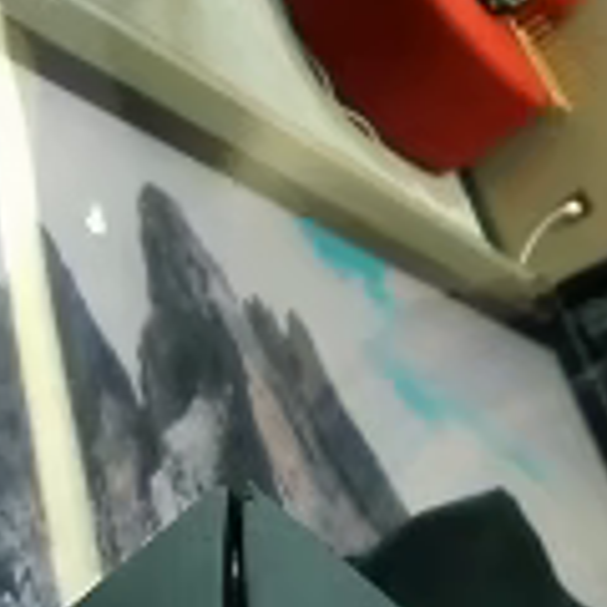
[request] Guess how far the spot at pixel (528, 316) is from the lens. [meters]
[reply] From the viewpoint of this photo, the spot at pixel (528, 316) is 1.521 m away.
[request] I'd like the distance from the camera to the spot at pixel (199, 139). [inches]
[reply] The z-distance from the camera to the spot at pixel (199, 139) is 41.8 in.
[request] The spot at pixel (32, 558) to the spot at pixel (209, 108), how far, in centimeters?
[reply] Straight-line distance, the spot at pixel (32, 558) to the spot at pixel (209, 108): 57.6 cm.
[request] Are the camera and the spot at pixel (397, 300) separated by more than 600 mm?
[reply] Yes.
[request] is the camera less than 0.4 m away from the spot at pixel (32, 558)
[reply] No.
